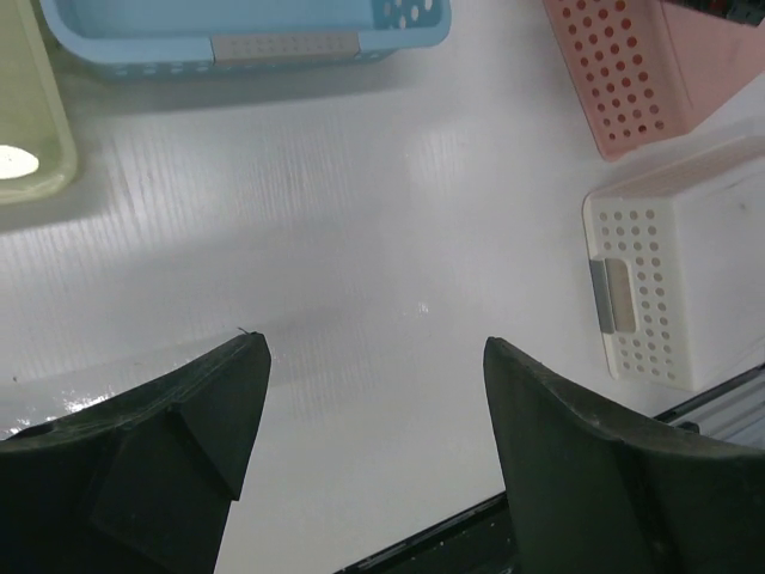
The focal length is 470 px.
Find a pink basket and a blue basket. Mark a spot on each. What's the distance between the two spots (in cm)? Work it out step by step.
Pink basket: pixel (654, 65), depth: about 36.5 cm
Blue basket: pixel (251, 44), depth: about 24.0 cm
Offset in the image plane: about 28.4 cm
Depth offset = 36.5 - 24.0 = 12.5 cm
Distance = sqrt(offset in the image plane^2 + depth offset^2) = sqrt(28.4^2 + 12.5^2) = 31.0 cm
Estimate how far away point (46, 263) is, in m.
0.275
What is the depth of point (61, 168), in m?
0.203
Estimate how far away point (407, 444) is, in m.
0.398
